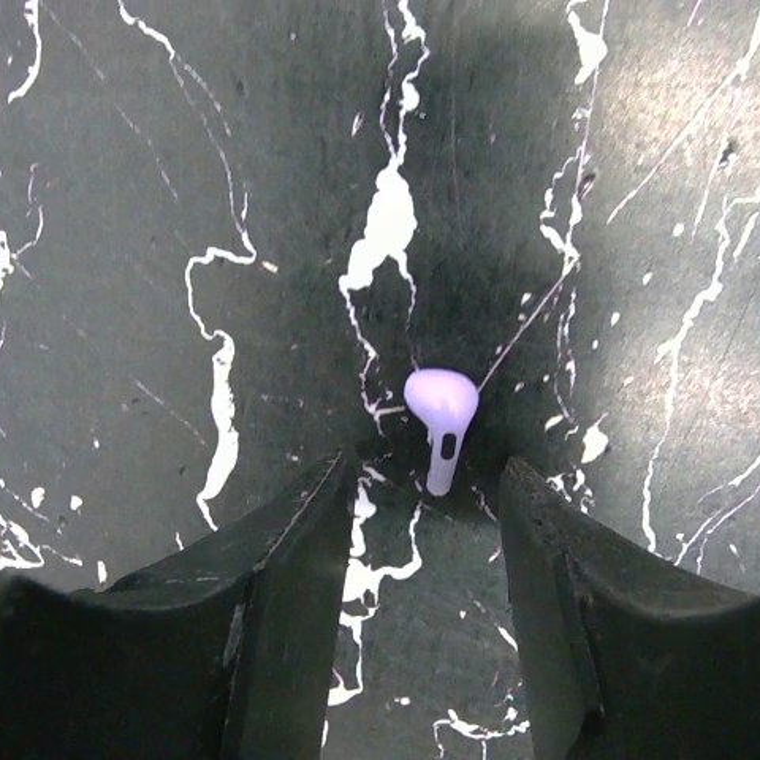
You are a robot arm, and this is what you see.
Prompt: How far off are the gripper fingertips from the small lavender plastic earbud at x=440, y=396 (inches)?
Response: 0.9 inches.

